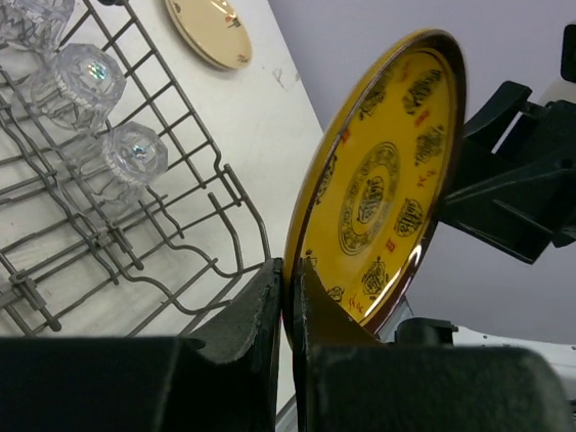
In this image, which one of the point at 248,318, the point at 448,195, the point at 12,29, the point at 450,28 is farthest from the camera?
the point at 450,28

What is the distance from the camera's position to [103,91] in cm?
30.7

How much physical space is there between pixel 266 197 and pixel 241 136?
0.302 feet

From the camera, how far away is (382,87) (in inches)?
6.06

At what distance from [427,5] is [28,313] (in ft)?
2.509

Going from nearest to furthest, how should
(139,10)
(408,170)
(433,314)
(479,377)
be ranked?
(479,377) < (408,170) < (139,10) < (433,314)

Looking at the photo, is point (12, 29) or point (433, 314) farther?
point (433, 314)

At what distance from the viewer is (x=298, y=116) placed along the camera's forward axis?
73.3 cm

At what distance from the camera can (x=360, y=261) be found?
0.204 metres

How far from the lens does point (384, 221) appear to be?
0.208 m

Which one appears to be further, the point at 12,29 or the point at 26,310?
the point at 12,29

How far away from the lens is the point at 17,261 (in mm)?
288

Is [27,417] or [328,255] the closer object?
[27,417]

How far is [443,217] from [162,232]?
26.8cm

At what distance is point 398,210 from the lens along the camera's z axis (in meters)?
0.213

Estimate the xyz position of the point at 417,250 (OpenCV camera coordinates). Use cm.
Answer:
(7.6, 2.0, 22.9)

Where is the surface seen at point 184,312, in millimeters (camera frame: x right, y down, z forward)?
(-97, 91, 379)

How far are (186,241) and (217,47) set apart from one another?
1.051 ft

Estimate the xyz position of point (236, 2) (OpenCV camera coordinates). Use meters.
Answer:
(-0.088, -0.370, 0.698)

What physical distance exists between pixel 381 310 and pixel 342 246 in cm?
5.9

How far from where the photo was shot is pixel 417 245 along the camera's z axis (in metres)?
0.228

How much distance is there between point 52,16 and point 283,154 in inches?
15.24

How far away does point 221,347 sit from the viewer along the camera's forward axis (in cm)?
7.4
